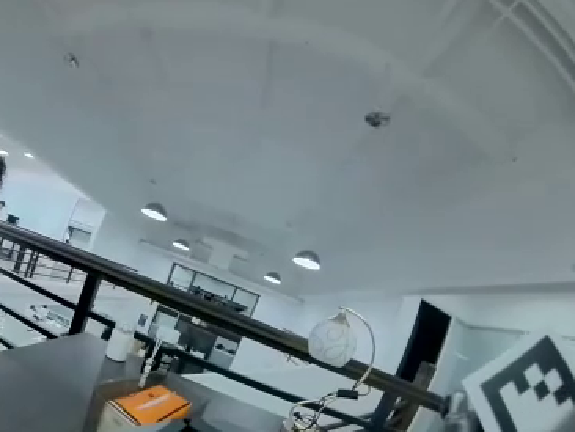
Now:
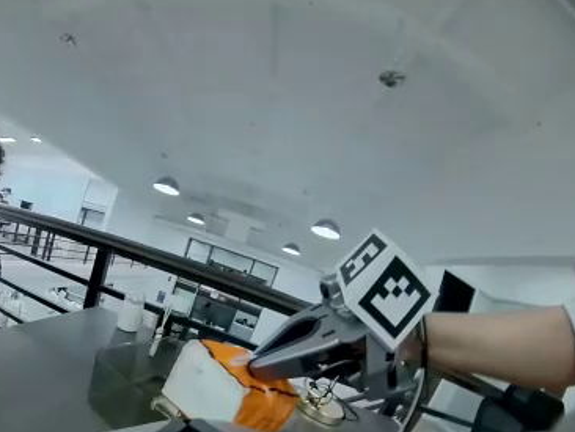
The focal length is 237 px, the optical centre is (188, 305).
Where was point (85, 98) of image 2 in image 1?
[82, 119]
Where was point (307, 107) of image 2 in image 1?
[293, 143]
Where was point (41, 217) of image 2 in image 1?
[27, 234]
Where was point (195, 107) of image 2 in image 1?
[187, 137]
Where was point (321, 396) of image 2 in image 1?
[306, 427]
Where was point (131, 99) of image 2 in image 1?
[126, 124]
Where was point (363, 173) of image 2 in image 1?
[344, 207]
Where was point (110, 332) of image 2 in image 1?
[99, 360]
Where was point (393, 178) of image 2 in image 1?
[372, 212]
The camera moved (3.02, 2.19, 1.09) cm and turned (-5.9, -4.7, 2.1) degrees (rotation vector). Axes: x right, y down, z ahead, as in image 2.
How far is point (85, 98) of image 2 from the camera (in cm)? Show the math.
Match in image 1: (82, 119)
Lens distortion: too large to triangulate
Depth ≈ 248.0 cm
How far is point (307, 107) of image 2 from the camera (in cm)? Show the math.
Match in image 1: (293, 143)
Lens distortion: too large to triangulate
Depth ≈ 234.0 cm
